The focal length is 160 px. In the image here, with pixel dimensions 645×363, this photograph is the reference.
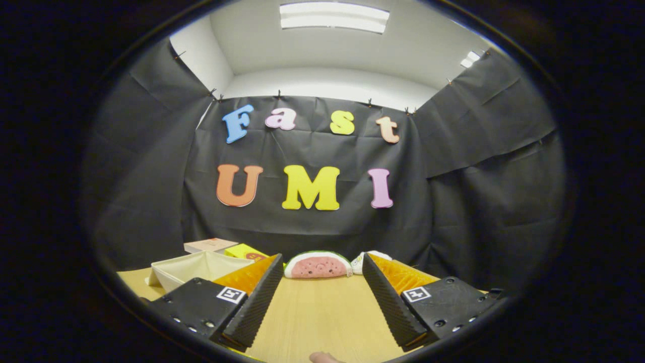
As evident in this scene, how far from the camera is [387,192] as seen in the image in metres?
1.055

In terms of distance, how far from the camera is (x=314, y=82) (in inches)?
64.50

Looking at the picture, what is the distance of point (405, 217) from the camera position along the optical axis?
3.299 feet

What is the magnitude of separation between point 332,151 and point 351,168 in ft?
0.624

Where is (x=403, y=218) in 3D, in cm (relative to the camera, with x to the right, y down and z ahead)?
(52.4, 26.8, 100.5)

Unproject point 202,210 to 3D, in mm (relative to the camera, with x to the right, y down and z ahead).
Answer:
(-836, 200, 831)

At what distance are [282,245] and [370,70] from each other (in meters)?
2.712

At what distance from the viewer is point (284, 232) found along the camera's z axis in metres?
0.911

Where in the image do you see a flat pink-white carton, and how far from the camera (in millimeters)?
[208, 244], 573 millimeters

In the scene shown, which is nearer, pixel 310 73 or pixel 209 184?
pixel 209 184

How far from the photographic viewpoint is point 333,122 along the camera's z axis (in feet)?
3.868

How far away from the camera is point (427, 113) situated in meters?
1.055

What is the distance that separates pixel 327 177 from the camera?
104.9 cm

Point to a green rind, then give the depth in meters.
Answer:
(318, 253), 0.654 meters

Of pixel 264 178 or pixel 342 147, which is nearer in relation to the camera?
pixel 264 178

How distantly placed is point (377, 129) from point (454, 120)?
0.649m

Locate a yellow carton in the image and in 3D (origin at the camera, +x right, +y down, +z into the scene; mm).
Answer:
(244, 252), at (-380, 357, 612)

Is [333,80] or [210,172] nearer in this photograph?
[210,172]

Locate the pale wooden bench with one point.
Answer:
[322,312]

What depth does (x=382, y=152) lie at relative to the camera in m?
1.149

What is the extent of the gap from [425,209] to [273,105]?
5.011 ft
